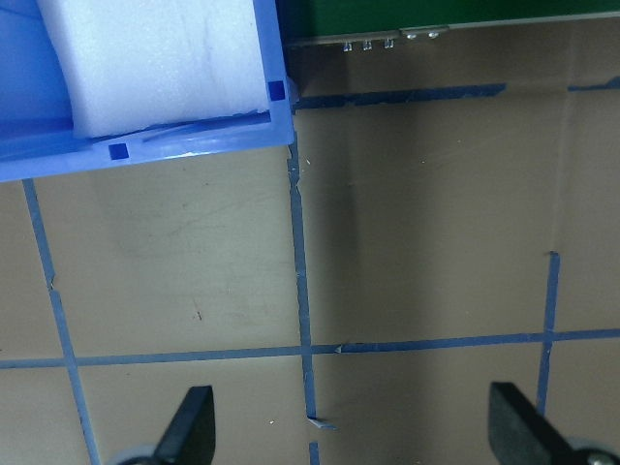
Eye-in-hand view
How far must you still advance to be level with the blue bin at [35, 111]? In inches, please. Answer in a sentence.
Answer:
Along where the gripper points, the separation between its tips and the blue bin is 7.0 inches.
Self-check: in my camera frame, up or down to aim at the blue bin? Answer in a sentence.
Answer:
As shown by the wrist cam, the gripper reaches the blue bin in aim by moving up.
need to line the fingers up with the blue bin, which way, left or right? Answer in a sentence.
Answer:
For alignment with the blue bin, the direction of travel is left.
